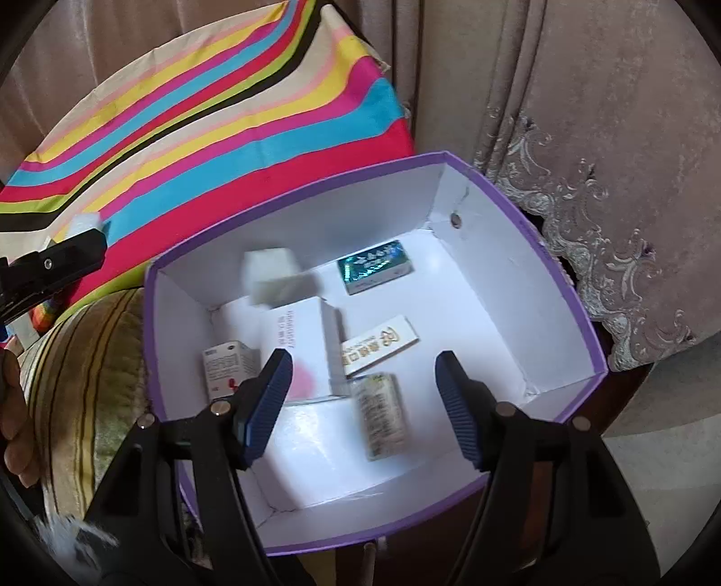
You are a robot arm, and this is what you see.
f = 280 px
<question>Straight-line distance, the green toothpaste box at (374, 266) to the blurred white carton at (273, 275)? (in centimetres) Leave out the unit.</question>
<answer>10</answer>
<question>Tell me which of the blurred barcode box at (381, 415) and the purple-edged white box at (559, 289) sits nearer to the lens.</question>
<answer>purple-edged white box</answer>
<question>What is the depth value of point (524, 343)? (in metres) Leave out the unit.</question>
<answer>0.23</answer>
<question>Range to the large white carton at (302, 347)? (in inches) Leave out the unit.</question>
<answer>9</answer>
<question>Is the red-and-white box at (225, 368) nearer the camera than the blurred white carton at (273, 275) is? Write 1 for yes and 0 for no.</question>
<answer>1</answer>
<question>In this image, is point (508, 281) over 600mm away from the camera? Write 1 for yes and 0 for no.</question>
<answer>0</answer>
